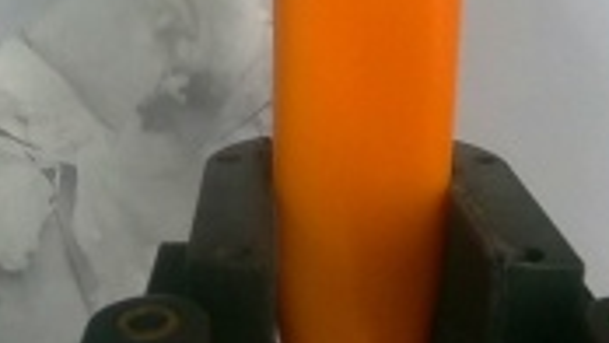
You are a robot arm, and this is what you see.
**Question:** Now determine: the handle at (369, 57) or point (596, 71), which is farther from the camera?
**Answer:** Point (596, 71), I'd say.

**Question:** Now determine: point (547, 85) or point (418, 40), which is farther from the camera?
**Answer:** Point (547, 85), I'd say.

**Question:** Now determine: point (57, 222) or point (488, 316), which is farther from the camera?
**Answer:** Point (57, 222), I'd say.

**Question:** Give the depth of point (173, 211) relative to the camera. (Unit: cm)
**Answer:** Estimated at 20.8 cm.

